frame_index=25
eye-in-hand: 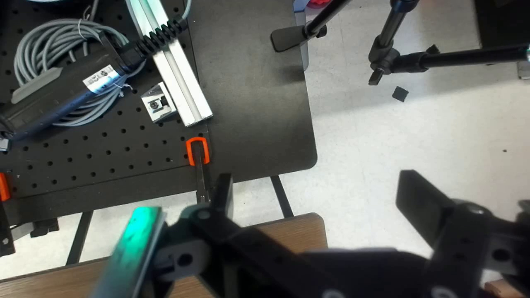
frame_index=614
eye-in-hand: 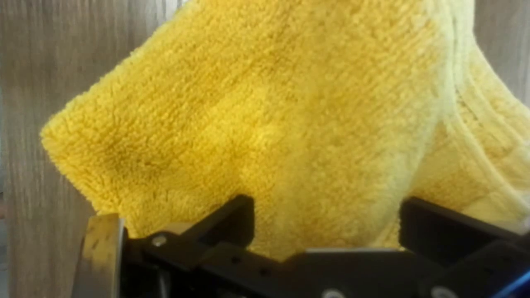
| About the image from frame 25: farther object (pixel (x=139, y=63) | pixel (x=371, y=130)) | pixel (x=371, y=130) |
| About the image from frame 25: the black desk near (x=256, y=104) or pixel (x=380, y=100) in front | black desk near (x=256, y=104) |
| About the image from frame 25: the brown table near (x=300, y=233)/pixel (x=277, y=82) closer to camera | pixel (x=277, y=82) |
